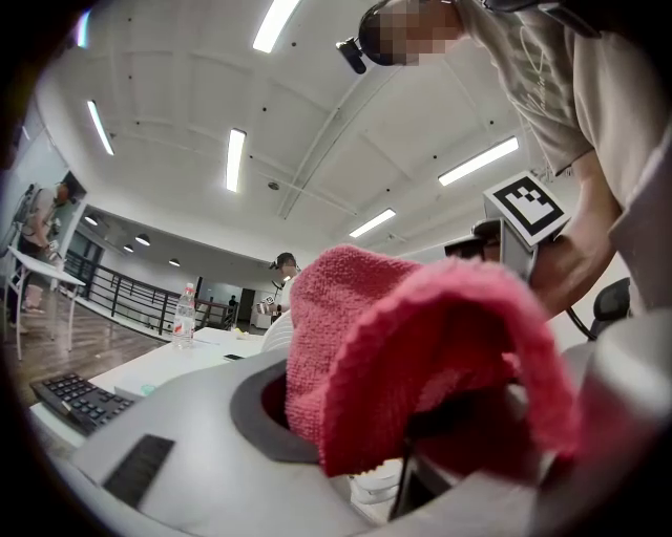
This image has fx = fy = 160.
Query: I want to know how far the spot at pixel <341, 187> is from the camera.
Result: 2.94 m, roughly.
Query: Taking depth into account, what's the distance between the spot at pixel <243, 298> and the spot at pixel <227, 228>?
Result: Just about 2.60 m.
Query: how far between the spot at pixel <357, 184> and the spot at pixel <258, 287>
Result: Close to 4.34 m.
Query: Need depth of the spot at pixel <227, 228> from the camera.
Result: 2.89 m or so.
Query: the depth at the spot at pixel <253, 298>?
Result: Estimated at 4.63 m.
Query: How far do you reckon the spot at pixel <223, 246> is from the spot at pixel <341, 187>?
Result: 2.75 m
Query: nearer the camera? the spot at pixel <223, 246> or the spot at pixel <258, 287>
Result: Looks like the spot at pixel <223, 246>.
